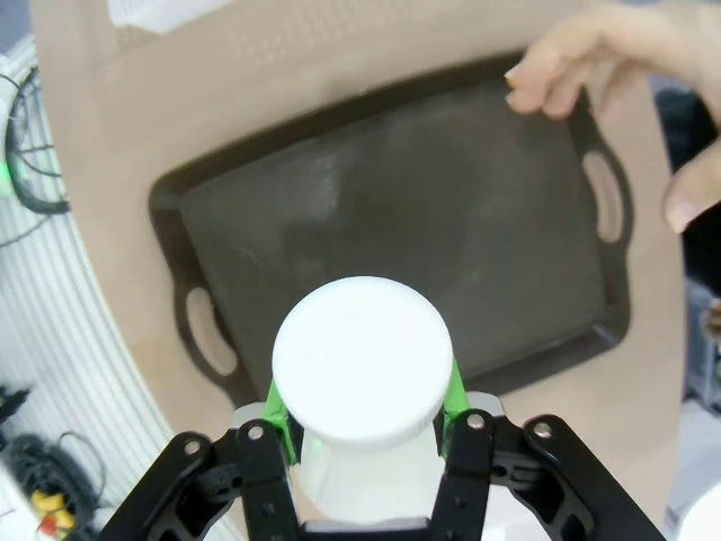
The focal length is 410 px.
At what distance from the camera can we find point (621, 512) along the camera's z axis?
0.212 ft

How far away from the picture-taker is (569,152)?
323 millimetres

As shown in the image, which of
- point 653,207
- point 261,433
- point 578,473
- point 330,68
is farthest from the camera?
point 653,207

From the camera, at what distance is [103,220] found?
13.49 inches

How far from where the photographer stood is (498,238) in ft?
1.128

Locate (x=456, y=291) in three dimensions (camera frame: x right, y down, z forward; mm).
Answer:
(84, 10, 356)

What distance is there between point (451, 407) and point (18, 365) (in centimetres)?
78.7

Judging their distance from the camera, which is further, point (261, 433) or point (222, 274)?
point (222, 274)

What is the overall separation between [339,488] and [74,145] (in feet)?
1.313

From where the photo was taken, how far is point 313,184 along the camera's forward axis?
1.091ft

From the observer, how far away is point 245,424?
0.344 feet

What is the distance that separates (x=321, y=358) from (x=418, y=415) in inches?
1.18

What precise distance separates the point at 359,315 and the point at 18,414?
2.792ft

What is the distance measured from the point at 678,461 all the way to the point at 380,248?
165.6 centimetres

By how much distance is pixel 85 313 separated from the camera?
51.5 centimetres

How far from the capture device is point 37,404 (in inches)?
22.14

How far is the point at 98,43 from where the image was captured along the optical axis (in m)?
0.295

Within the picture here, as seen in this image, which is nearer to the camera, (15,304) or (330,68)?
(330,68)

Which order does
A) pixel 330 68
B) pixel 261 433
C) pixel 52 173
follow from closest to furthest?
pixel 261 433 → pixel 330 68 → pixel 52 173

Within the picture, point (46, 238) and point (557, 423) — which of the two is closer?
point (557, 423)

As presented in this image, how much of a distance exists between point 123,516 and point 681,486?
1.765m

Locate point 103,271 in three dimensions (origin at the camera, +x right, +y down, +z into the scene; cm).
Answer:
(-26.1, -1.0, 35.6)

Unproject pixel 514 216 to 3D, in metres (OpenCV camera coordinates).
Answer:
(0.133, -0.056, 0.339)
